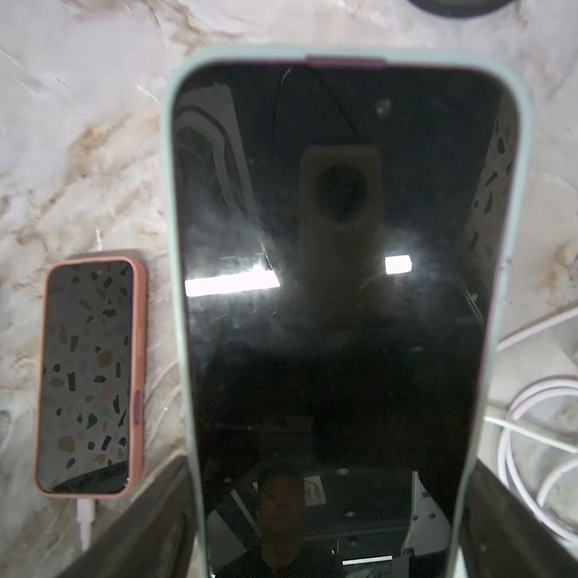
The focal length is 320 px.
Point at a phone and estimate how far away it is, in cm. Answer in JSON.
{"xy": [92, 342], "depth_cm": 22.7}
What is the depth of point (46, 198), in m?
0.255
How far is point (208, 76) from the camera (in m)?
0.064
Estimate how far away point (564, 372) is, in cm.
19.7
